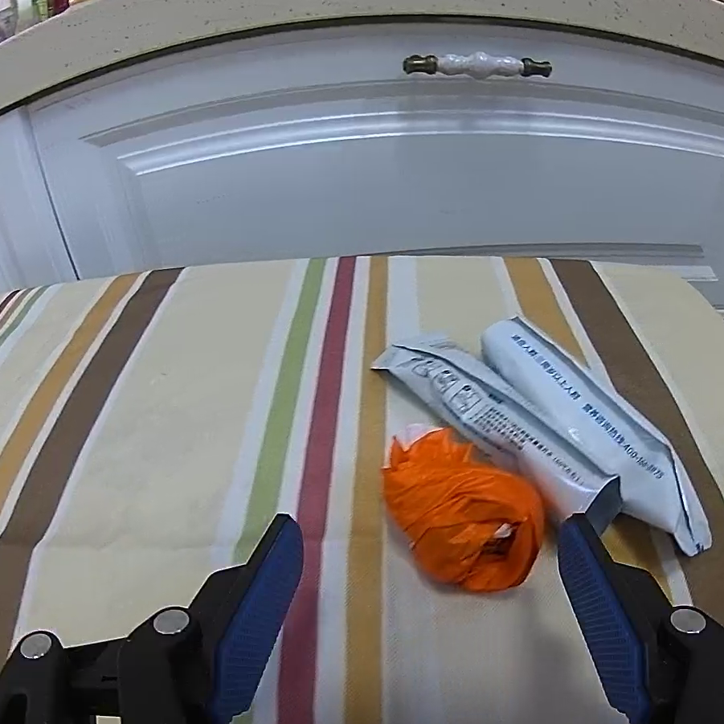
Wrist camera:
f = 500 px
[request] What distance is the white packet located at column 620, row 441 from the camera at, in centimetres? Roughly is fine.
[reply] 17 centimetres
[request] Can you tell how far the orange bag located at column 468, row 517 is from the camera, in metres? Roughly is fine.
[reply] 0.14 metres
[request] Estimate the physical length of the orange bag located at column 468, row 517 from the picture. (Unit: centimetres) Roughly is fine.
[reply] 5 centimetres
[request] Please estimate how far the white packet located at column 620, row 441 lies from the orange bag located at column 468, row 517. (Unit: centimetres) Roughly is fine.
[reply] 7 centimetres
